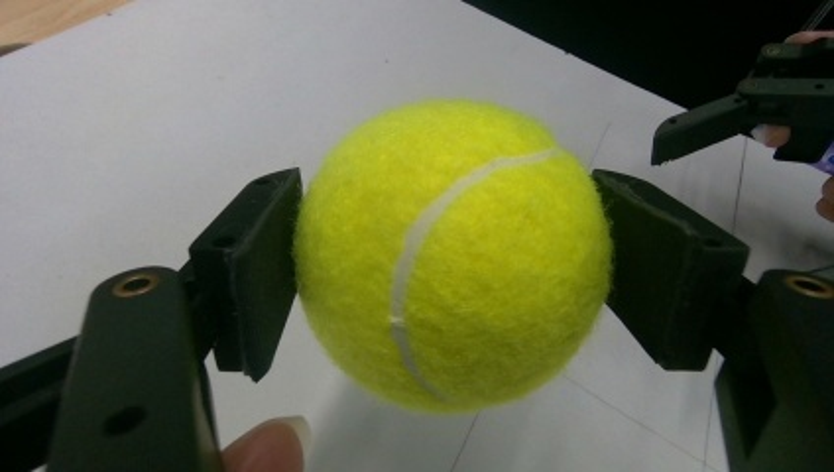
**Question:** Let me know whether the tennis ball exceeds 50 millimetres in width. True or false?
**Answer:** true

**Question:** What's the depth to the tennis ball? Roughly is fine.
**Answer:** 76 millimetres

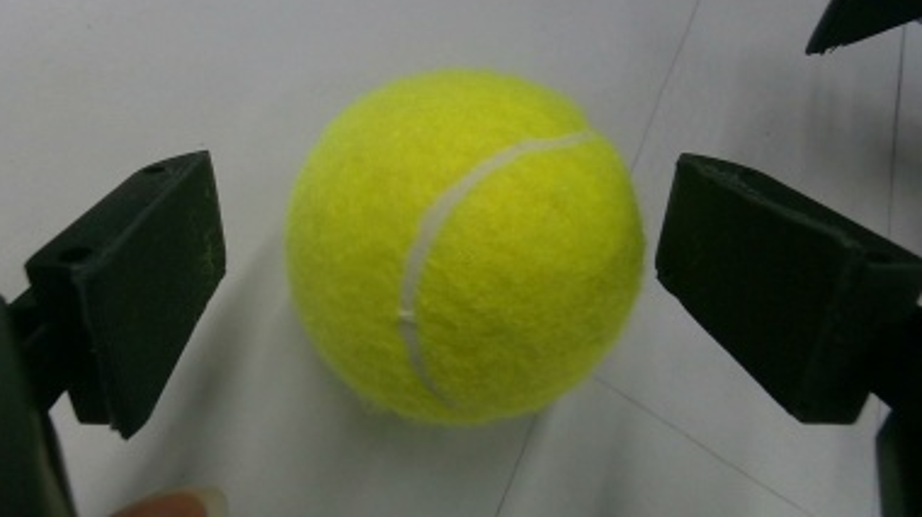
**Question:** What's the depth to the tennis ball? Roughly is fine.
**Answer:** 73 millimetres

